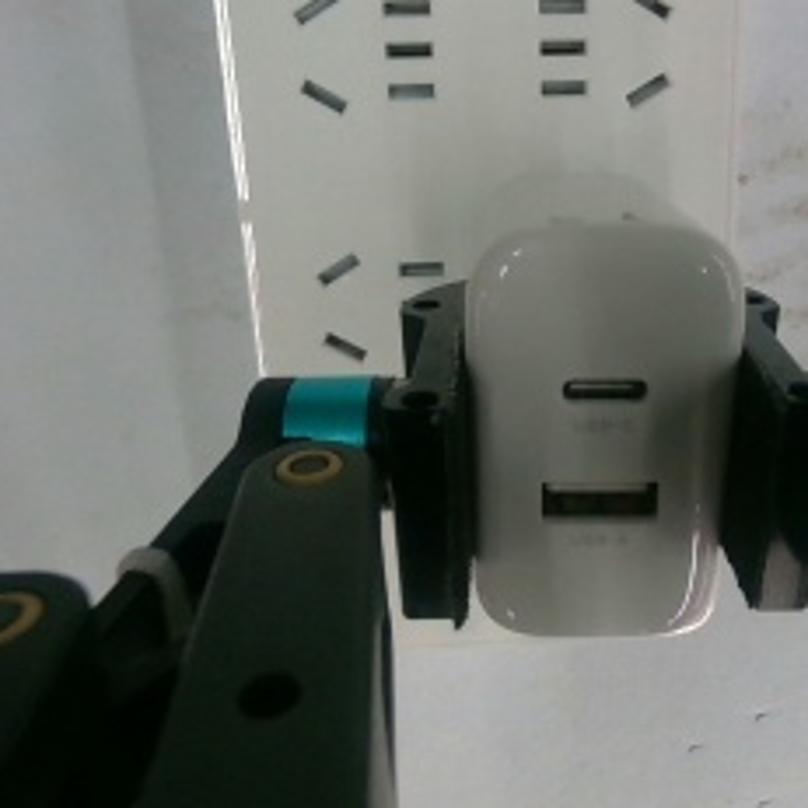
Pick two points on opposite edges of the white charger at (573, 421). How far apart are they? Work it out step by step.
True span ≈ 3.0 cm
Opposite edges: (477, 421), (729, 421)
Span in pixels = 729 − 477 = 252 px
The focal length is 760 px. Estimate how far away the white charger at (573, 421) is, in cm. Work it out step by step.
Depth = focal length × true span ÷ span in pixels = 760 × 3.0 ÷ 252 = 9.0 cm
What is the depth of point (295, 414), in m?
0.083
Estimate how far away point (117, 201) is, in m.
0.154
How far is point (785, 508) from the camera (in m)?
0.083
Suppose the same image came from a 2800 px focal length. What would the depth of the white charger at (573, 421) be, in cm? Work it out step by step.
Depth = focal length × true span ÷ span in pixels = 2800 × 3.0 ÷ 252 = 33.3 cm
